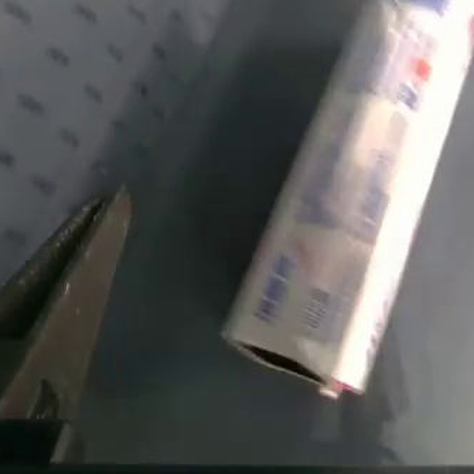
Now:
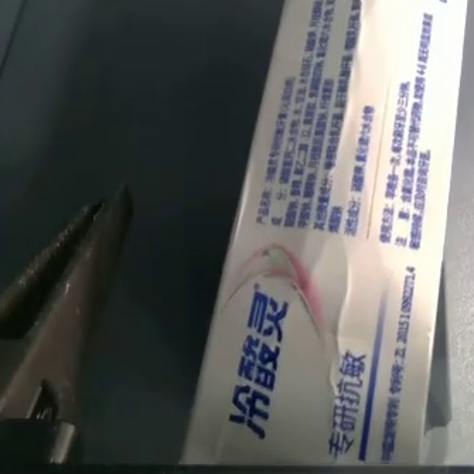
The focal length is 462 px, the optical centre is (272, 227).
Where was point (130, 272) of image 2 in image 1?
[223, 257]
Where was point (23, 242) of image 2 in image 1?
[164, 231]
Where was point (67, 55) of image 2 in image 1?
[207, 122]
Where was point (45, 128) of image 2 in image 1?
[188, 165]
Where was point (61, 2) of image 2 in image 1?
[209, 89]
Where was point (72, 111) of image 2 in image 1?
[205, 156]
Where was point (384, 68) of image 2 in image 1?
[364, 143]
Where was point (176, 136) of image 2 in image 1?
[264, 176]
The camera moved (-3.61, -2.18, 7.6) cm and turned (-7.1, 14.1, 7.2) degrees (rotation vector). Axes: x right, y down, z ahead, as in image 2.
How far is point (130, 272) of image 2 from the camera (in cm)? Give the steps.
Same point in image 1: (223, 257)
Lens distortion: small
Without the rotation = (223, 257) rotated by (7.1, -14.1, -7.2) degrees = (104, 213)
Shift in y = 213 - 272 = -59 px
Pixels from centre = 213 - 227 = -14 px
Depth = (focal length * move down - pixels from centre * move ahead) / shift = (462 * (-2.18) - (-14) * 7.6) / (-59) = (-1007.16 - (-106.4)) / (-59) = -900.76 / (-59) = 15.3 cm
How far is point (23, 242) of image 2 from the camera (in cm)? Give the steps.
Same point in image 1: (164, 231)
Lens distortion: small
Without the rotation = (164, 231) rotated by (7.1, -14.1, -7.2) degrees = (31, 194)
Shift in y = 194 - 242 = -48 px
Pixels from centre = 194 - 227 = -33 px
Depth = (focal length * move down - pixels from centre * move ahead) / shift = (462 * (-2.18) - (-33) * 7.6) / (-48) = (-1007.16 - (-250.8)) / (-48) = -756.36 / (-48) = 15.8 cm
